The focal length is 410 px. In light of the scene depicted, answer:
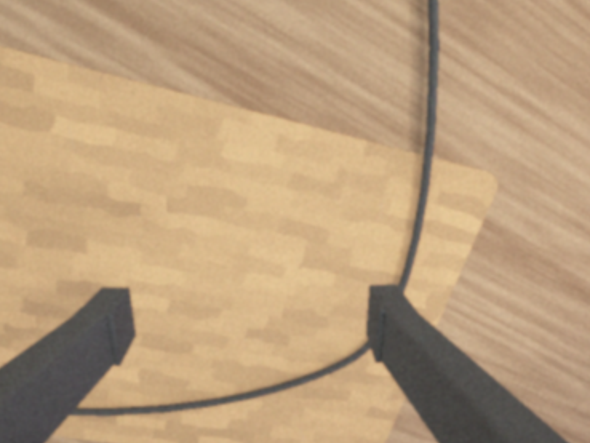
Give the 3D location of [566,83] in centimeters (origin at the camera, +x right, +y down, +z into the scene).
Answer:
(14.5, -7.4, 22.1)

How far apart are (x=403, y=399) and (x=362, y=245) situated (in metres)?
0.121

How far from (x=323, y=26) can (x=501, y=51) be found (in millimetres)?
93

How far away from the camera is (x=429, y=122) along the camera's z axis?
21.5cm

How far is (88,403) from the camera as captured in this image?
26.8cm

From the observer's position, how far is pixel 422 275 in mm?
255

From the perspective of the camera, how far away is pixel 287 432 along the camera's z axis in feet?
0.957

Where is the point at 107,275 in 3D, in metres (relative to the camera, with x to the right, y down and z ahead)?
(-0.107, 0.031, 0.236)

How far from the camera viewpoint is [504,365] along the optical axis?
0.290m

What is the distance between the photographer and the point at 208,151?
21.5 cm

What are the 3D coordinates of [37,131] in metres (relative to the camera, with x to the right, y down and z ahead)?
(-0.130, -0.045, 0.203)

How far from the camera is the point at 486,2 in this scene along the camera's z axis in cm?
20.2

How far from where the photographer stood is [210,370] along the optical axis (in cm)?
26.7

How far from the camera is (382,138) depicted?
0.733ft
